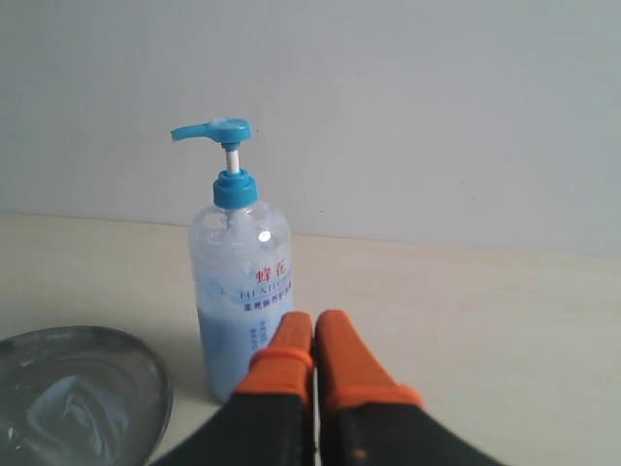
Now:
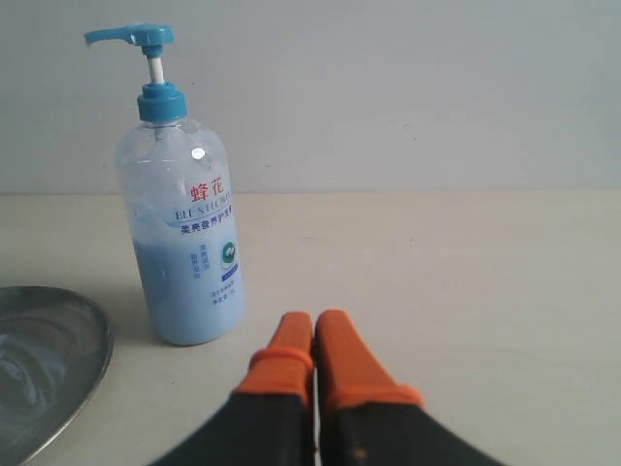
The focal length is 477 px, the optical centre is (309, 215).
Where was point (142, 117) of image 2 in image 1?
[215, 202]
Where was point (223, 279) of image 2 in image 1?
hidden
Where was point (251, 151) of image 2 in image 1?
[307, 198]
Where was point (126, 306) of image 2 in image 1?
[184, 355]
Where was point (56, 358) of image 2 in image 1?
[120, 407]
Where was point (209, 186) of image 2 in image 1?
[272, 269]
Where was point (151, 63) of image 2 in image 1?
[229, 155]
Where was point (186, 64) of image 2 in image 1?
[252, 114]
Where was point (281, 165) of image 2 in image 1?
[335, 213]
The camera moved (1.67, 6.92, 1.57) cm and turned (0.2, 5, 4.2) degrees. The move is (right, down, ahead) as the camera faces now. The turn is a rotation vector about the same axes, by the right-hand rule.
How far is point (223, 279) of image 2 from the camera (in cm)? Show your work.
In image 1: hidden, so can't triangulate
Depth by eye ≈ 40.4 cm
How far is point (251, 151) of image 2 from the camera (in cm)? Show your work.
In image 1: (307, 198)
Lens distortion: small
Without the rotation = (307, 198) rotated by (-0.2, -5, -4.2) degrees = (264, 201)
Shift in y = 201 - 151 = 50 px
Pixels from centre = 201 - 215 = -14 px
Depth = (focal length · move down - pixels from centre · move ahead) / shift = (477 · 6.92 - (-14) · 1.57) / 50 = (3300.84 - (-21.98)) / 50 = 3322.82 / 50 = 66.5 cm
